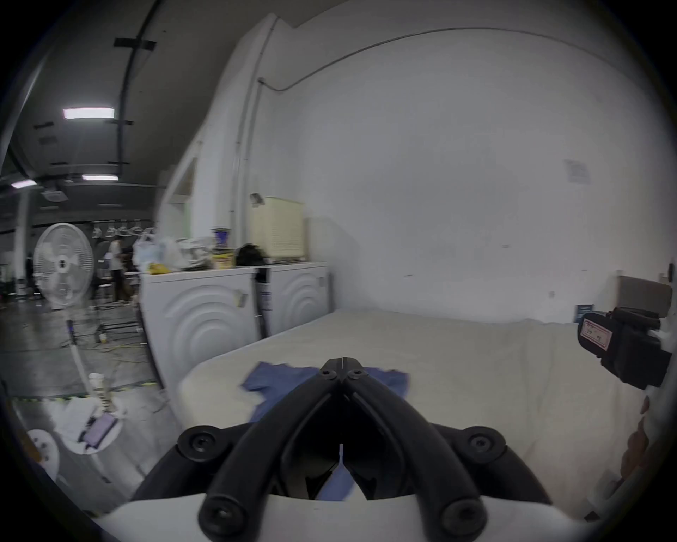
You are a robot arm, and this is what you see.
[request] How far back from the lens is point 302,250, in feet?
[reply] 5.4 feet
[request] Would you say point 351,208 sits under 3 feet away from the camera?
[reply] no
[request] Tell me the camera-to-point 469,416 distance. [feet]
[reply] 1.1 feet
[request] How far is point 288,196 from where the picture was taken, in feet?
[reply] 6.4 feet
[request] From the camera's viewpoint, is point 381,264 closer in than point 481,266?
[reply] no
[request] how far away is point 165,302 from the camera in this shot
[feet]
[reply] 1.9 feet
